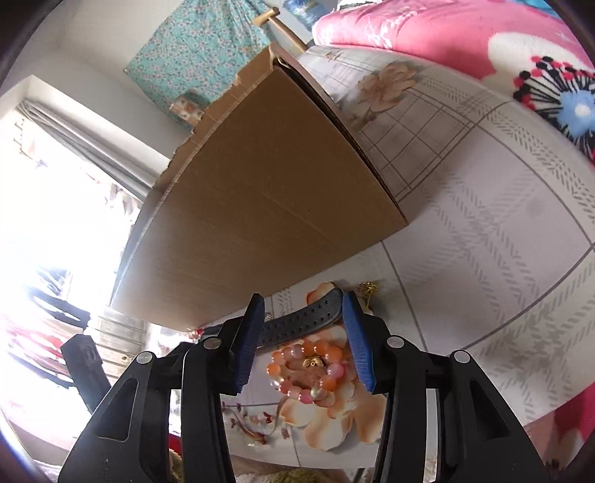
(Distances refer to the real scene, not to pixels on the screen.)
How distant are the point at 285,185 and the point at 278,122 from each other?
0.03 meters

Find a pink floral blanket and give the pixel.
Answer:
(464, 33)

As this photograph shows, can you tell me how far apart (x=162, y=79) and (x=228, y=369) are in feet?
7.97

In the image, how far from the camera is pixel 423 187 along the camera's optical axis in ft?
0.48

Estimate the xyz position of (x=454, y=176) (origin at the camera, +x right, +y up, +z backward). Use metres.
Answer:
(0.106, 0.048, -0.130)

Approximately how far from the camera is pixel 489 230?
10.3 centimetres

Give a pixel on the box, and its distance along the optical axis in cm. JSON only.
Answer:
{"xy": [268, 193], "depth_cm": 11.0}

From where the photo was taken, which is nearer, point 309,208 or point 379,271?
point 309,208

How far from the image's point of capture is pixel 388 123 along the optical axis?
0.629 feet

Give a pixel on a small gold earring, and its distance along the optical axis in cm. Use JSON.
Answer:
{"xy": [367, 288], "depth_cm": 14.9}

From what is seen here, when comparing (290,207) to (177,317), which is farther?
(177,317)

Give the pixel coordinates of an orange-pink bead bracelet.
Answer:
(308, 367)

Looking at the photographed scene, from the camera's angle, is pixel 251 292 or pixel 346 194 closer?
pixel 346 194

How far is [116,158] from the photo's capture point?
4.331 ft

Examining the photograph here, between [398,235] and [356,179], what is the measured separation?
0.06 meters

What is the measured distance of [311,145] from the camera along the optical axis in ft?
0.29

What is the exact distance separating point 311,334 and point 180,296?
136 millimetres

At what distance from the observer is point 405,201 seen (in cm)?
15.6

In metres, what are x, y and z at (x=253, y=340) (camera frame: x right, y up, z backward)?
(-0.021, -0.041, -0.091)

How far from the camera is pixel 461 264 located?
112 millimetres

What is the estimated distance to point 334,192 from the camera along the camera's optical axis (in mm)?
115
